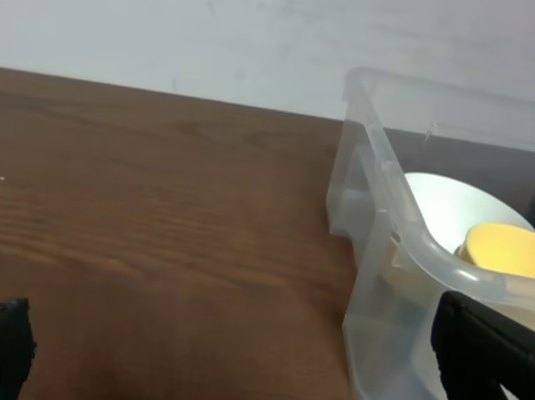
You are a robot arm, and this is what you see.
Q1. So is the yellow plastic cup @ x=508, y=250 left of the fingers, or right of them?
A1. right

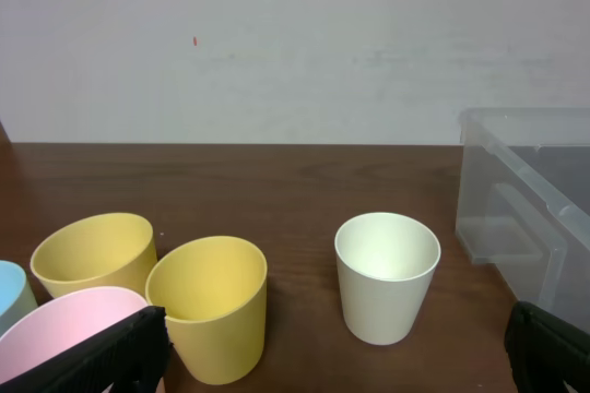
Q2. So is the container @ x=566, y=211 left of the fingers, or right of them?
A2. right

